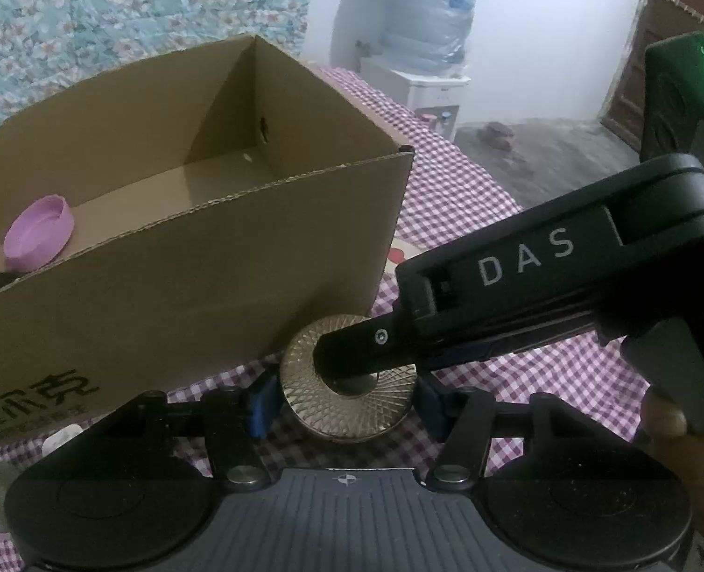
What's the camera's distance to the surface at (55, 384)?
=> 10.7 centimeters
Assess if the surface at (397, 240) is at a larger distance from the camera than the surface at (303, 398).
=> yes
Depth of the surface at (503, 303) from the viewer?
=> 6.7 centimeters
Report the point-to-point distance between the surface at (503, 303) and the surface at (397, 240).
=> 18.3 centimeters
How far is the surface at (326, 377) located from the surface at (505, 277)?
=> 8.3 centimeters
